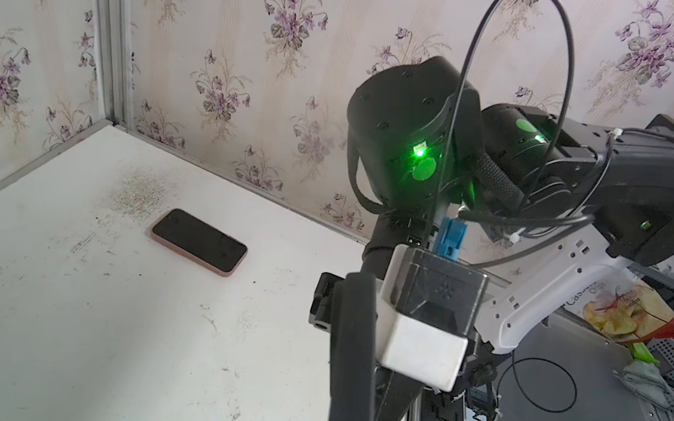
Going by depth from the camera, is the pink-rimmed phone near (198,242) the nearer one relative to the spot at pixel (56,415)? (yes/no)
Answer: no
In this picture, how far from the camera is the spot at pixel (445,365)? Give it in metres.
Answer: 0.138 metres
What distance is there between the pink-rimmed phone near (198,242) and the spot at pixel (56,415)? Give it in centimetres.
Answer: 29.4 centimetres
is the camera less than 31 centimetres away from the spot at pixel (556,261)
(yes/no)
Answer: no
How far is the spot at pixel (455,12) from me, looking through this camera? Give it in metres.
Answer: 0.640 metres
